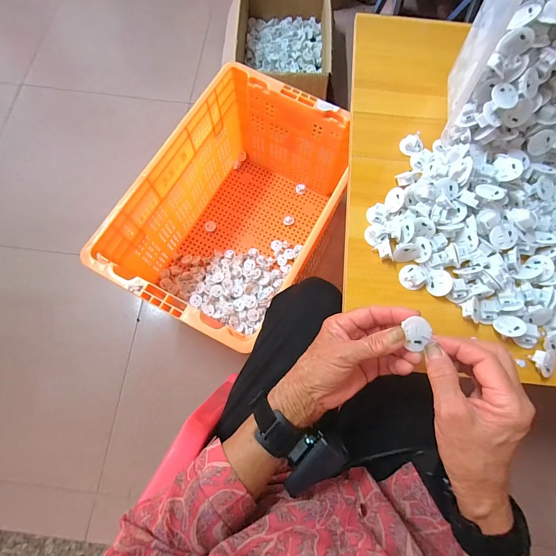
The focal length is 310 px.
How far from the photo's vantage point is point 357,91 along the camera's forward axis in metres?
0.487

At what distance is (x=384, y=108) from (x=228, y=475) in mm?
532

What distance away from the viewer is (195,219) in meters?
0.945

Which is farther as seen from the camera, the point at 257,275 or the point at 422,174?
the point at 257,275

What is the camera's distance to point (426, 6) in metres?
1.317

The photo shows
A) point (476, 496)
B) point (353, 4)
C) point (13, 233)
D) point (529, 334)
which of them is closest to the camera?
point (476, 496)

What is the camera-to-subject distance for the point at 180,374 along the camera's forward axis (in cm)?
86.9

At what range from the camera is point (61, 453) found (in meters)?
0.819

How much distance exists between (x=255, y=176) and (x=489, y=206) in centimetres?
73.4

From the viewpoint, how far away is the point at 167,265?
2.985 ft

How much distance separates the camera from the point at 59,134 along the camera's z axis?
1.075 metres

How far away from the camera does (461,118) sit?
1.349 ft

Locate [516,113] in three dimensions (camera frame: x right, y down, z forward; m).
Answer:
(0.299, -0.206, 0.389)

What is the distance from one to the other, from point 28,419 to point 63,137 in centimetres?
91.3

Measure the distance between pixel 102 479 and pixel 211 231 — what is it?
0.710 meters

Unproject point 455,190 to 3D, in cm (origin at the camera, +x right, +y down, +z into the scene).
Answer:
(24.0, -11.8, 41.9)

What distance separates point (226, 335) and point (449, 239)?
1.277 ft

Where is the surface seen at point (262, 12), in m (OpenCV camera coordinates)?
(-0.058, -1.005, 1.176)

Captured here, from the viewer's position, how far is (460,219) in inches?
16.11

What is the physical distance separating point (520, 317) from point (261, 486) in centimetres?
36.2

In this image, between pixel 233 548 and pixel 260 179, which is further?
pixel 260 179

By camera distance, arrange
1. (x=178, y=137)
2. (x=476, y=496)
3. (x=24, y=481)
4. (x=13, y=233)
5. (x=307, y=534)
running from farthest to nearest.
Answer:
1. (x=13, y=233)
2. (x=24, y=481)
3. (x=178, y=137)
4. (x=307, y=534)
5. (x=476, y=496)

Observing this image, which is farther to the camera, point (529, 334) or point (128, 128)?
point (128, 128)
